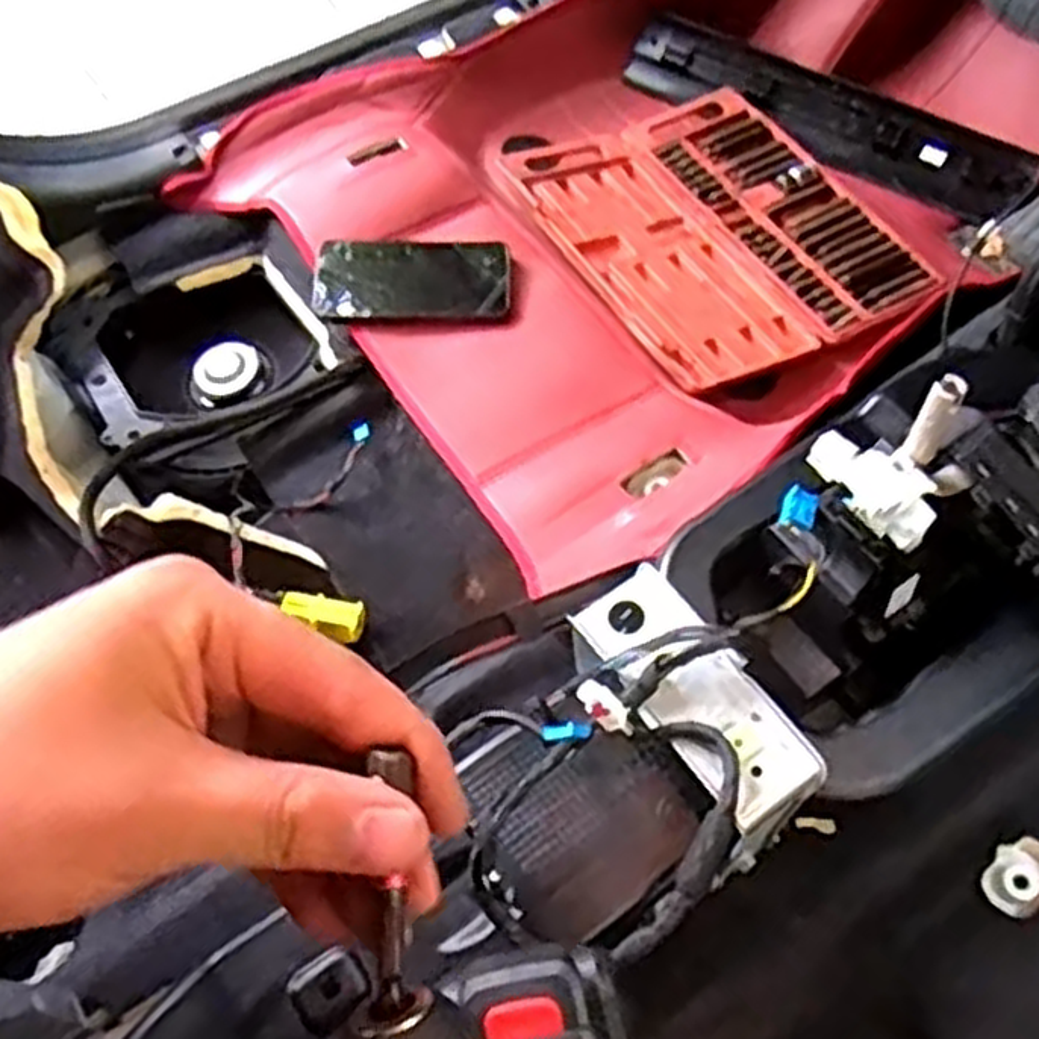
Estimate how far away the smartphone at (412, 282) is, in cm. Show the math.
Edge pixels: (313, 282), (512, 282)
Real span across the line of sight ≈ 16.4 cm
Span in the image = 512 − 313 = 199 px
Focal length ≈ 1060 px
Distance from the camera = focal length × real span ÷ span in the image = 1060 × 16.4 ÷ 199 = 87.4 cm
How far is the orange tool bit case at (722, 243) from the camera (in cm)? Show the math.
Edge pixels: (503, 162), (939, 287)
Real span across the line of sight ≈ 41.0 cm
Span in the image = √((939 − 503)² + (287 − 162)²) = 454 px
Distance from the camera = focal length × real span ÷ span in the image = 1060 × 41.0 ÷ 454 = 95.7 cm
